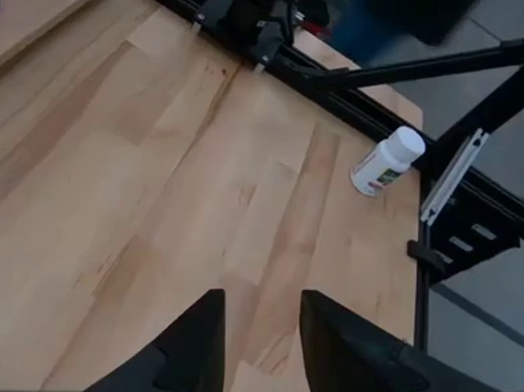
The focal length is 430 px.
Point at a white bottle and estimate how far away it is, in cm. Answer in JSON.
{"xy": [386, 163], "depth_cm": 55.3}
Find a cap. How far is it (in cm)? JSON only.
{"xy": [406, 146], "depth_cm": 53.3}
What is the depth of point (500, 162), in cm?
277.3
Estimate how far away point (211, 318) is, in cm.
8.7
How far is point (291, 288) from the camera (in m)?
0.461
